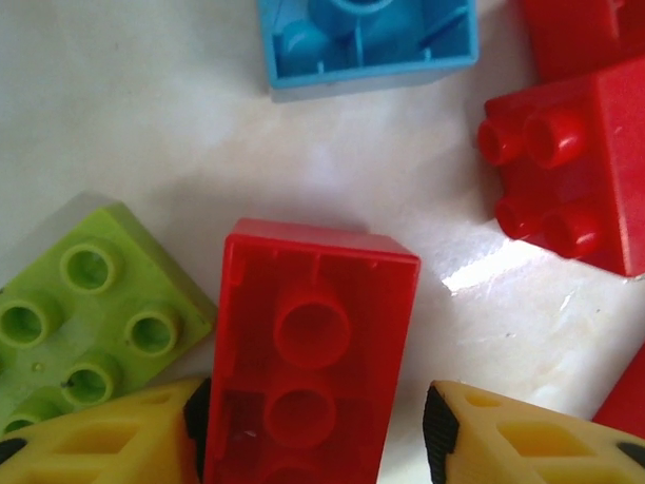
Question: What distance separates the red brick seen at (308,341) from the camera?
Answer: I'd say 7.2 cm.

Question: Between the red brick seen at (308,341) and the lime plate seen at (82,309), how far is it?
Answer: Just about 4.6 cm.

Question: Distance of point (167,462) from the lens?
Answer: It's 6.5 cm away.

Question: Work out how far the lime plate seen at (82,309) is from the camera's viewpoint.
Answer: 8.0 cm or so.

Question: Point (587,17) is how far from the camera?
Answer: It's about 6.7 cm away.

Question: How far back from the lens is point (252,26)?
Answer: Looks like 8.0 cm.

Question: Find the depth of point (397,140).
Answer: Roughly 8.7 cm.

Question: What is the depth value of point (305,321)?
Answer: Looks like 7.3 cm.

